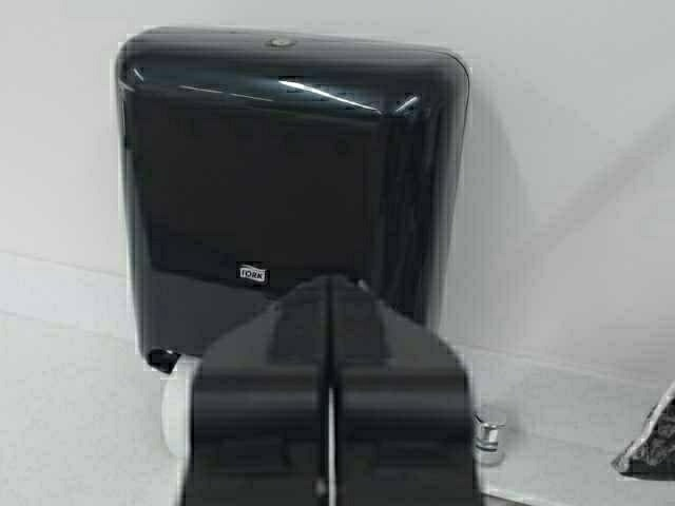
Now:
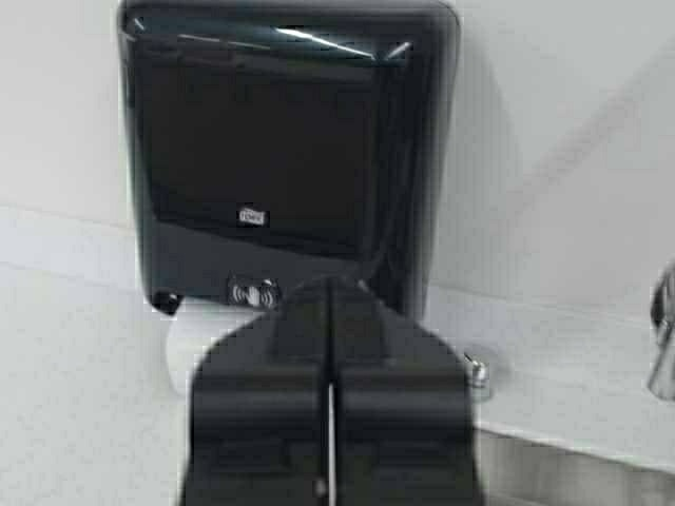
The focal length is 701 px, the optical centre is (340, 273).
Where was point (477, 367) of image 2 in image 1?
[488, 429]
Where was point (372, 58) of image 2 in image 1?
[377, 108]
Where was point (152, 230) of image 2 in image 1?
[152, 281]
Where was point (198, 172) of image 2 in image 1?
[198, 224]
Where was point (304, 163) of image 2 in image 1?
[307, 217]
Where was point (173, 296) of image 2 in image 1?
[171, 353]
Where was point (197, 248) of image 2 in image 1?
[196, 303]
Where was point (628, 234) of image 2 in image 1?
[644, 289]
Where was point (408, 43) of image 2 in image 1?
[417, 95]
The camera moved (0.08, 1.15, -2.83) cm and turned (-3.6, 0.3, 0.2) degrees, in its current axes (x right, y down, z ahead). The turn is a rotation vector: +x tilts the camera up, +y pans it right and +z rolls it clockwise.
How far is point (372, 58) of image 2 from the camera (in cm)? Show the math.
In image 1: (377, 108)
Lens distortion: small
Without the rotation = (377, 108) rotated by (3.6, -0.3, -0.2) degrees = (373, 61)
Parallax in y = 61 - 58 = 3 px, too small to triangulate
Estimated depth ~ 56.6 cm
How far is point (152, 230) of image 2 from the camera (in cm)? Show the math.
In image 1: (152, 281)
Lens distortion: small
Without the rotation = (152, 281) rotated by (3.6, -0.3, -0.2) degrees = (148, 238)
Parallax in y = 238 - 230 = 8 px, too small to triangulate
Estimated depth ~ 70.0 cm
